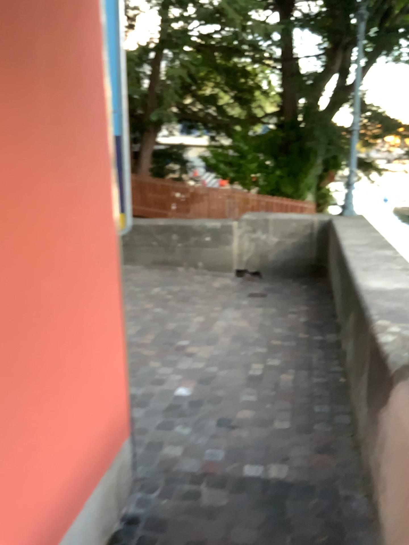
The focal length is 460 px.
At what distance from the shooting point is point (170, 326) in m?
4.07

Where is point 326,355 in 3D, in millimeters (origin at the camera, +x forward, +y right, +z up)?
(3391, 904, -658)

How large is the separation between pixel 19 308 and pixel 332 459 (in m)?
1.71

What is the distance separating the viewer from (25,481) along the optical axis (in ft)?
3.96

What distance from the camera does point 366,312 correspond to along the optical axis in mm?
2203

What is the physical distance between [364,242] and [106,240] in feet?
9.60

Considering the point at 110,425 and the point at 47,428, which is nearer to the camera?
the point at 47,428

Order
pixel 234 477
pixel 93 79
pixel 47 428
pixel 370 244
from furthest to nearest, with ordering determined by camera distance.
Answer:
pixel 370 244
pixel 234 477
pixel 93 79
pixel 47 428

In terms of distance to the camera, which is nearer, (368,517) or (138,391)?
(368,517)

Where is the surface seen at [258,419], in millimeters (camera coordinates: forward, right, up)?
(2553, 301, -851)

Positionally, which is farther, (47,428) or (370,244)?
(370,244)

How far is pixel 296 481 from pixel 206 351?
5.08ft

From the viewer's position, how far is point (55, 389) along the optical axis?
135 cm

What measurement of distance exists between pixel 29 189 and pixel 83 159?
1.05 feet

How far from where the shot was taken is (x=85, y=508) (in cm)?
157

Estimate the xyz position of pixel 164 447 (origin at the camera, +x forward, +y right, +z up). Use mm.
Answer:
(2305, -199, -907)

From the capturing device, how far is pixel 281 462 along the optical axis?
7.17 ft

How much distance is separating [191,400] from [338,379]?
3.21ft

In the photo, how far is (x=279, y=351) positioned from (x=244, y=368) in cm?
41

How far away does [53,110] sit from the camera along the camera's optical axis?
128 cm

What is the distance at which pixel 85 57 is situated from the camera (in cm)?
144

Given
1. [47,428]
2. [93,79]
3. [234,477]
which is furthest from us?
[234,477]

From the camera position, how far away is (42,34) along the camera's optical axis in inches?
47.8
